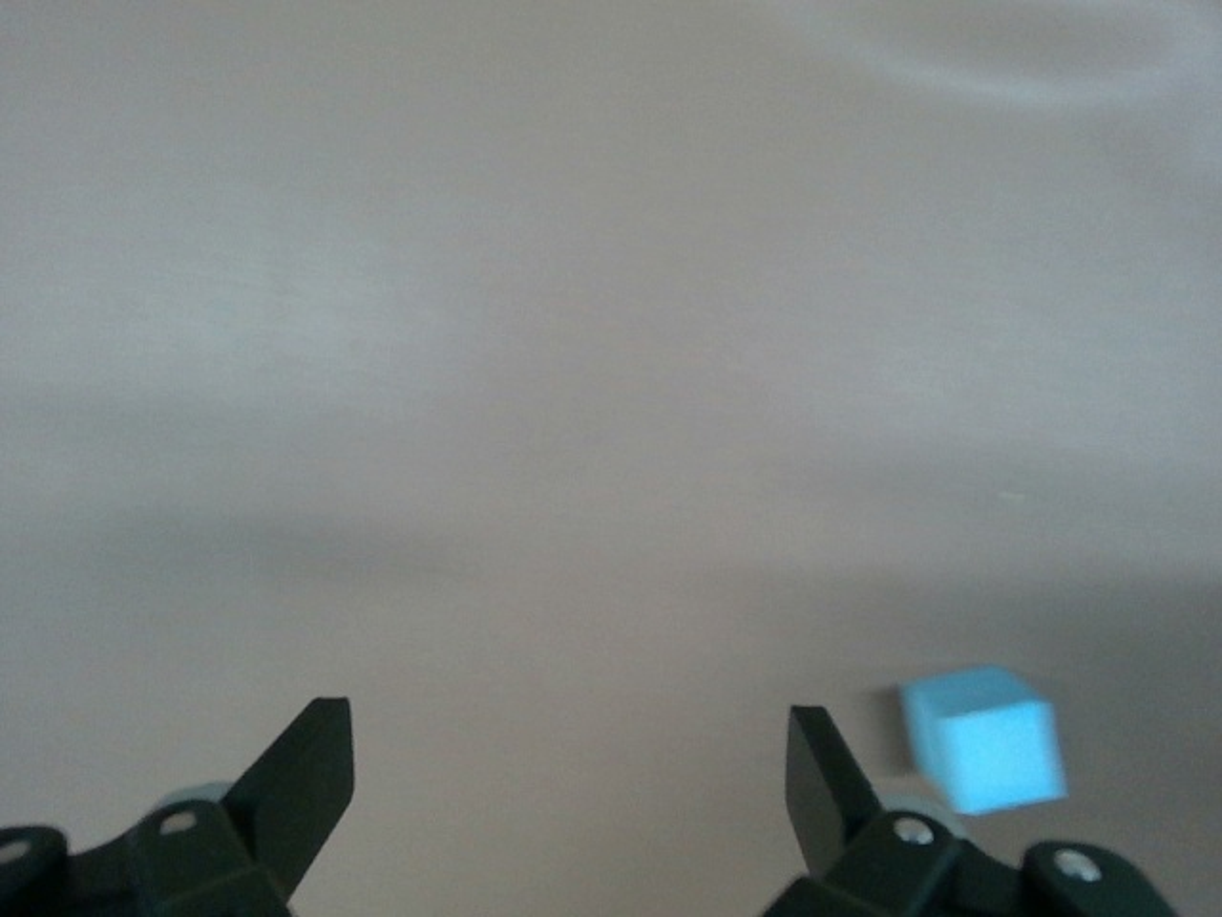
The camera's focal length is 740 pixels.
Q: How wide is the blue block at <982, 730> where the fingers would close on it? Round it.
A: About 8cm, judging by the image.
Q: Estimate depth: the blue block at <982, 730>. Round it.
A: Around 43cm.
